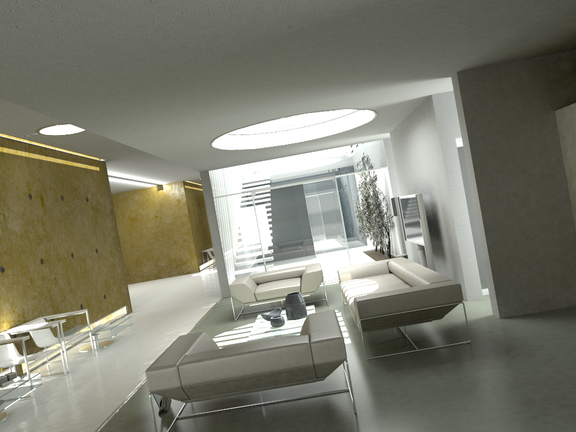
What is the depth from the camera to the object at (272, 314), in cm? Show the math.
Opposite edges: (262, 317), (281, 309)
Real span parallel to the image plane: about 26.8 cm
Span in pixels = sqrt((281 - 262)^2 + (317 - 309)^2) = 21 px
Focal length: about 500 px
Depth = focal length * real span / span in pixels = 500 * 26.8 / 21 = 638.1 cm
